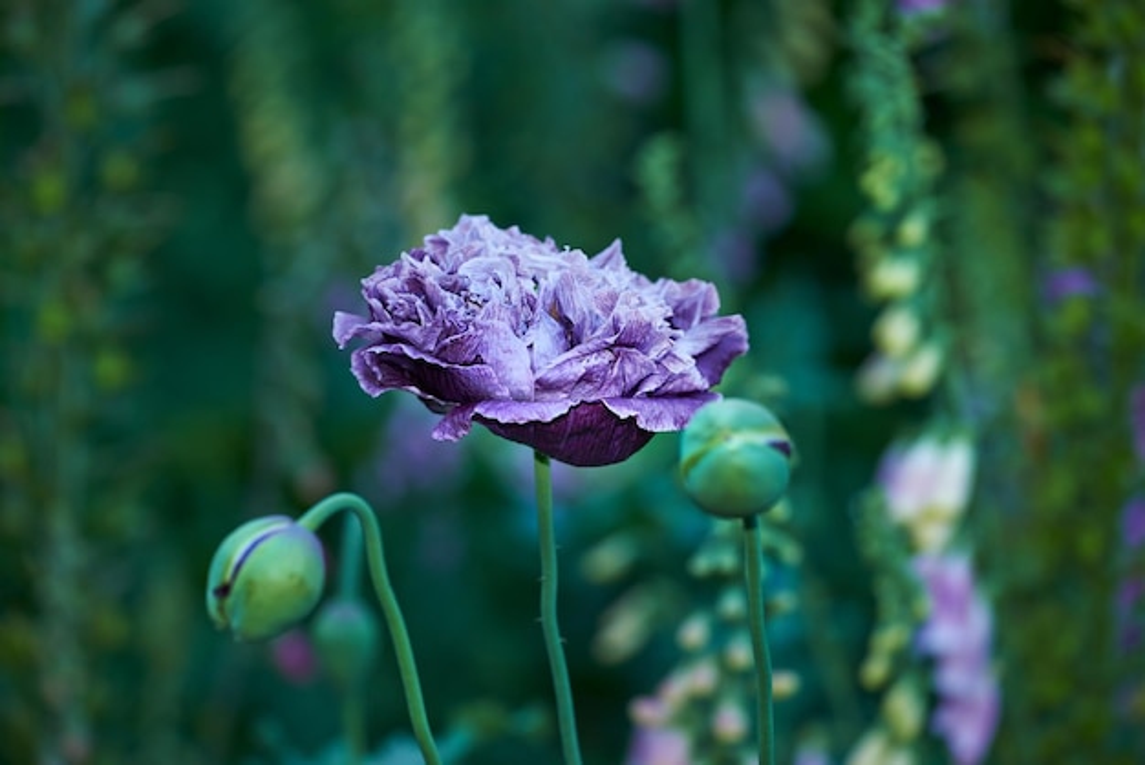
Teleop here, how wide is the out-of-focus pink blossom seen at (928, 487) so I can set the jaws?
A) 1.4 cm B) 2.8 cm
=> B)
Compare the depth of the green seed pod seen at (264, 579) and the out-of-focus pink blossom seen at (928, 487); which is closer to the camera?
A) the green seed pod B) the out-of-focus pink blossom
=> A)
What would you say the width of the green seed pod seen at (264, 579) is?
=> 2.4 cm.
